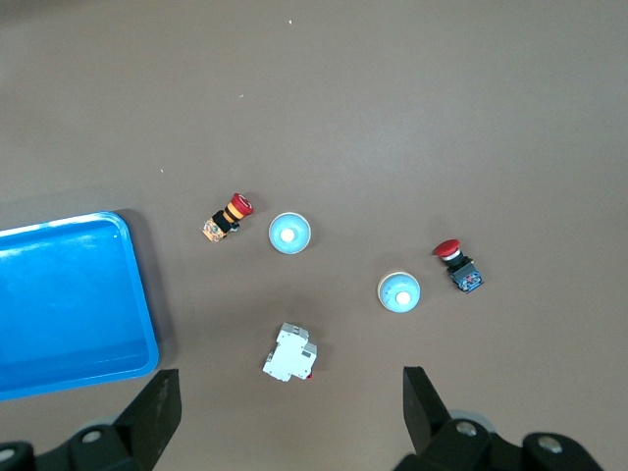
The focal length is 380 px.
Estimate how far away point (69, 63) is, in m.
0.565
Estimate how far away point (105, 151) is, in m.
0.581
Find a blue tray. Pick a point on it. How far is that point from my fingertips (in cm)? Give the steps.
Where the fingertips would meet: at (291, 375), depth ≈ 16.4 cm
Blue tray: at (77, 328), depth ≈ 61.8 cm
Forward = object depth - fingertip depth = 61.8 - 16.4 = 45.4 cm
Right of the fingertips ≈ -38.2 cm
Down from the fingertips ≈ 9.0 cm
Distance = sqrt(forward^2 + right^2 + down^2) = sqrt(45.4^2 + (-38.2)^2 + 9.0^2) = 60.0 cm
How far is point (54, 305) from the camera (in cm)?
61.4
